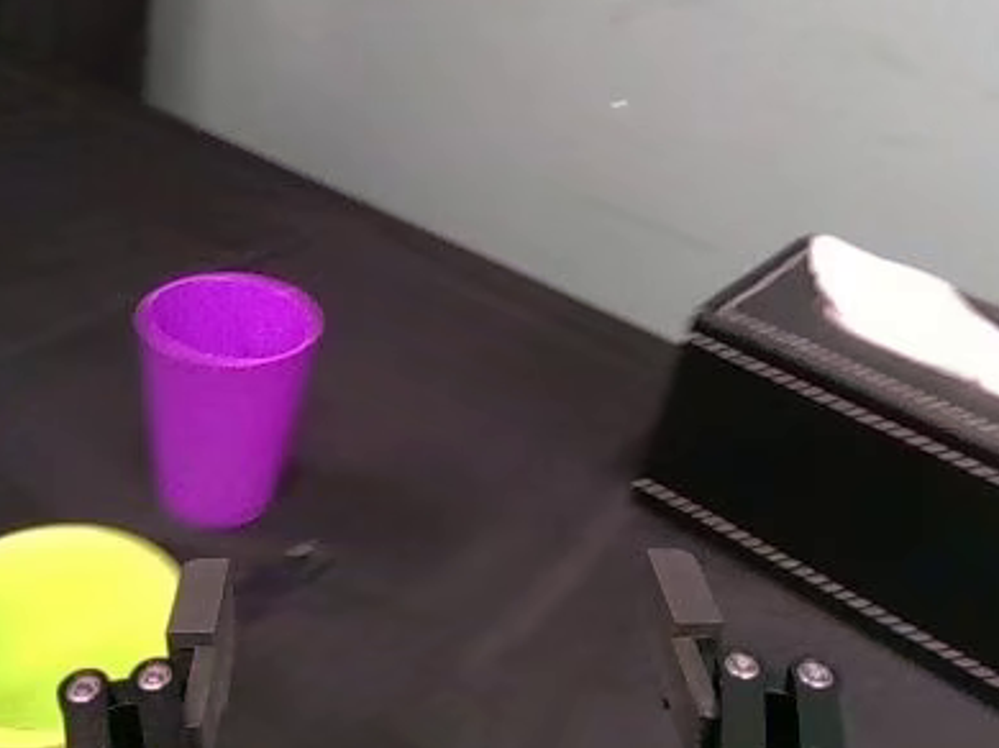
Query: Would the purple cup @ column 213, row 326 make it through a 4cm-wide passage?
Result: nope
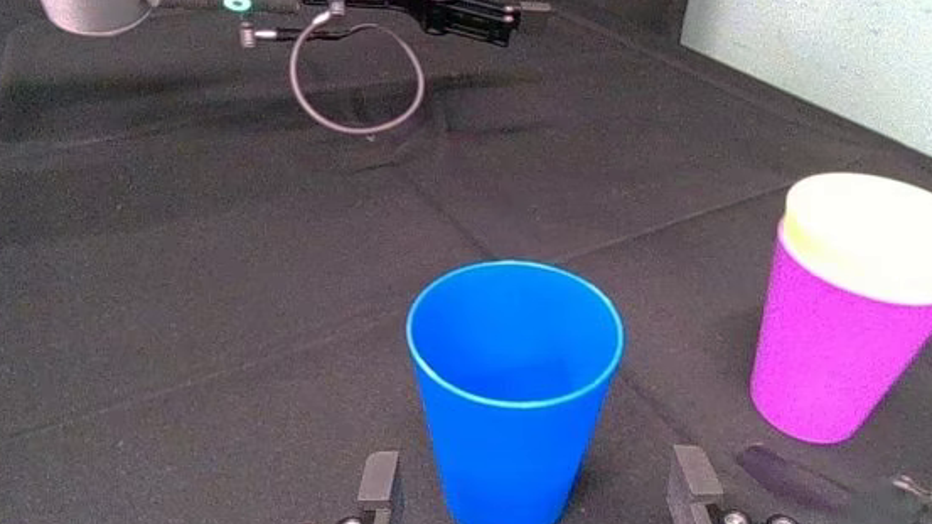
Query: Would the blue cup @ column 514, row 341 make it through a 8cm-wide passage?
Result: yep
